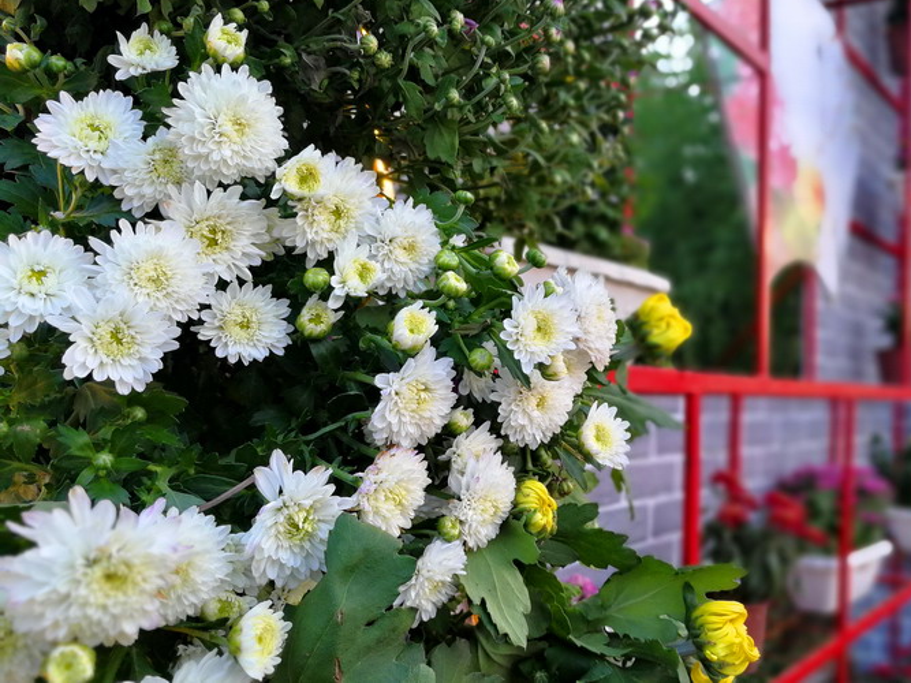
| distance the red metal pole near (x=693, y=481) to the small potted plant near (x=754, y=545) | 2.8 feet |
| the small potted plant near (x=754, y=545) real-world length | 1.2 feet |
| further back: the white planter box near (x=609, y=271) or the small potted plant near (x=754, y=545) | the small potted plant |
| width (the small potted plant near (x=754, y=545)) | 0.7 feet |
